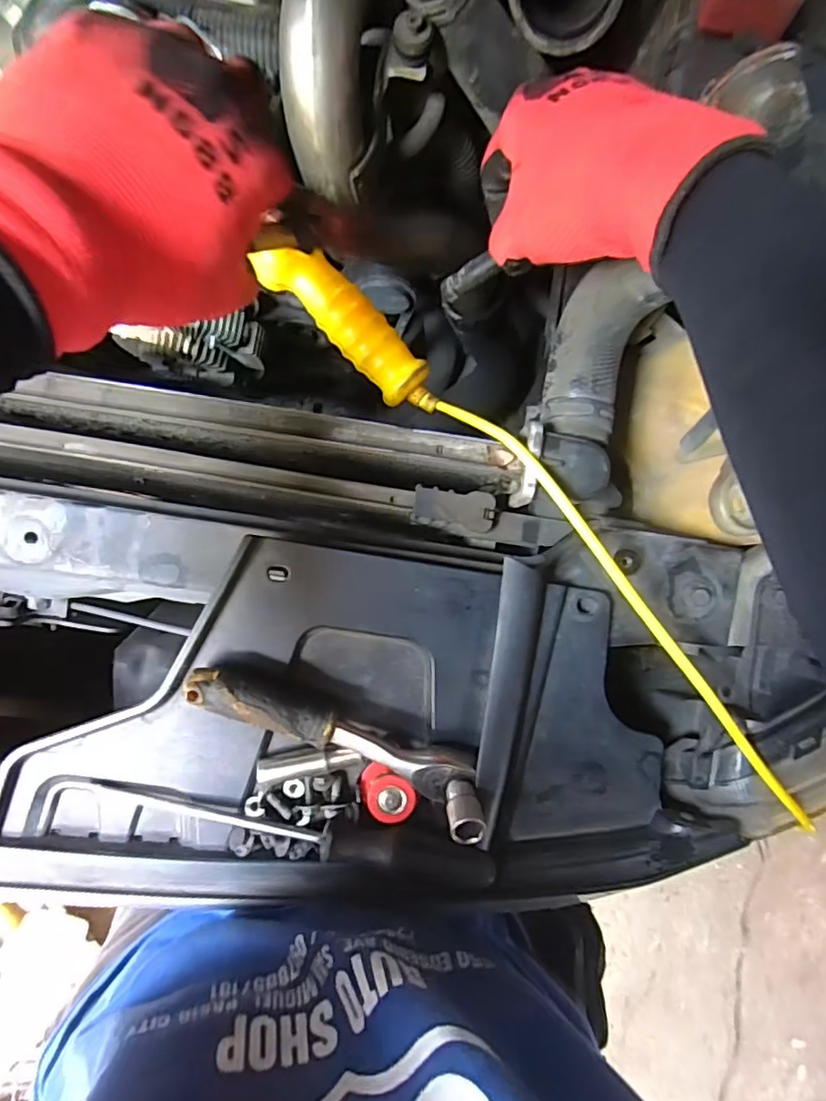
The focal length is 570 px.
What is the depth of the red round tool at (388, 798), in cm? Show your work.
Edges: (385, 766), (385, 825)
Actual span parallel to the image plane ≈ 3.6 cm
Span in pixels = 825 − 766 = 59 px
Distance = focal length × actual span ÷ span in pixels = 570 × 3.6 ÷ 59 = 34.8 cm
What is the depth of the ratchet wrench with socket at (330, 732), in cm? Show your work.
Edges: (188, 672), (486, 827)
Actual span parallel to the image plane ≈ 19.3 cm
Span in pixels = √((486 − 188)² + (827 − 672)²) = 336 px
Distance = focal length × actual span ÷ span in pixels = 570 × 19.3 ÷ 336 = 32.7 cm
